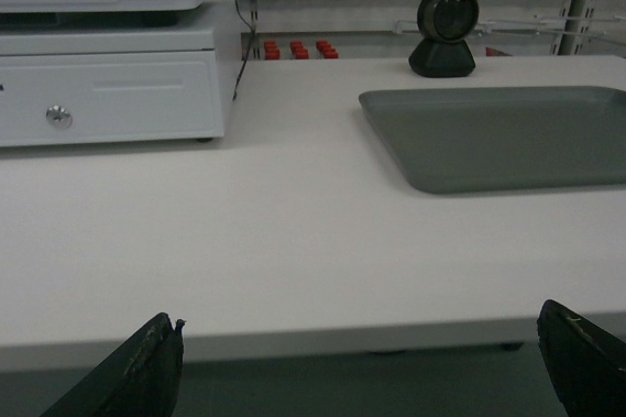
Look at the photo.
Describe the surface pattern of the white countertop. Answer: Plain, with no pattern
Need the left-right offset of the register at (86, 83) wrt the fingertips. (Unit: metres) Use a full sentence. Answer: The horizontal offset in the image from the tool tip to the register at (86, 83) is 0.218m to the left.
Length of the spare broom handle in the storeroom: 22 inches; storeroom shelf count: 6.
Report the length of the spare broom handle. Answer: The spare broom handle is 22 inches long.
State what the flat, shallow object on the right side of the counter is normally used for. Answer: Holding or carrying items
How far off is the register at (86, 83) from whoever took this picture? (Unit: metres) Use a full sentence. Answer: Relative to the camera, the register at (86, 83) sits at a depth of 0.412m.
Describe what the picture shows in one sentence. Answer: A white counter holds a white cash drawer unit with a keyhole, a flat grey-green tray and a dark device on a stand, with small red items behind and black gripper fingers at the lower corners.
